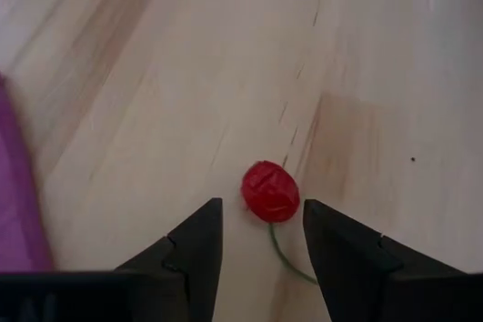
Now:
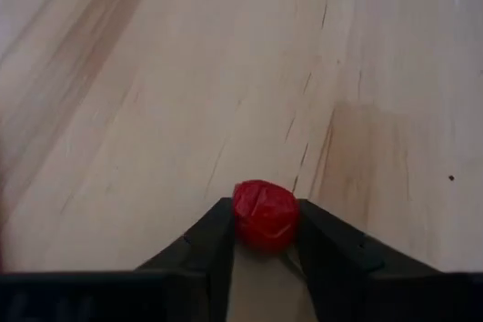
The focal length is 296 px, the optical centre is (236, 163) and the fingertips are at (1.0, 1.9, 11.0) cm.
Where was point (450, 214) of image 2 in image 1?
[409, 188]
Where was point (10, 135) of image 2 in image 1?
[40, 113]
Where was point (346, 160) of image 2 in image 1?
[328, 143]
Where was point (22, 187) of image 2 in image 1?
[53, 160]
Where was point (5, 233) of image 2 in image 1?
[42, 197]
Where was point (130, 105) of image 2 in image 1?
[144, 93]
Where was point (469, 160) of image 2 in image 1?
[428, 145]
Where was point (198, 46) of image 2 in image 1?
[204, 42]
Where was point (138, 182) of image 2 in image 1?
[151, 162]
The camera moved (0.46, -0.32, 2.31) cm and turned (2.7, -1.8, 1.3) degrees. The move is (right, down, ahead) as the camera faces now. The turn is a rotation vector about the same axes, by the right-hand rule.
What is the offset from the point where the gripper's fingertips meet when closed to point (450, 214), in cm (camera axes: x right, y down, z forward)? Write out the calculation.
Same point in image 1: (409, 188)
Lens distortion: small
Corrected for the turn = (409, 188) rotated by (-2.7, 1.8, -1.3) degrees = (423, 199)
Parallax in x = 423 - 450 = -27 px
Pixels from centre = 423 - 236 = 187 px
Depth = (focal length * move right - pixels from centre * move ahead) / parallax = (296 * 0.46 - 187 * 2.31) / (-27) = (136.16 - 431.97) / (-27) = -295.81 / (-27) = 11.0 cm
Right of the camera = (x - centre x) * depth / focal length = (450 - 236) * 11.0 / 296 = 8.0 cm
Down from the camera = (y - centre y) * depth / focal length = (214 - 163) * 11.0 / 296 = 1.9 cm
From the fingertips = (right, down, depth) - fingertips = (8.0, 1.9, 11.0) - (1.0, 1.9, 11.0) = (7.0, 0.0, 0.0) cm
Is that point where the fingertips would close? no
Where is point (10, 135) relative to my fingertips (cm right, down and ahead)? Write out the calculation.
Same point in image 1: (40, 113)
Lens distortion: small
Corrected for the turn = (40, 113) rotated by (-2.7, 1.8, -1.3) degrees = (53, 132)
Parallax in x = 53 - 10 = 43 px
Pixels from centre = 53 - 236 = -183 px
Depth = (focal length * move right - pixels from centre * move ahead) / parallax = (296 * 0.46 - (-183) * 2.31) / 43 = (136.16 - (-422.73)) / 43 = 558.89 / 43 = 13.0 cm
Right of the camera ≈ -10.1 cm
Down from the camera ≈ -1.3 cm
From the fingertips = (right, down, depth) - fingertips = (-10.1, -1.3, 13.0) - (1.0, 1.9, 11.0) = (-11.1, -3.2, 2.0) cm
Is that point where the fingertips would close? no
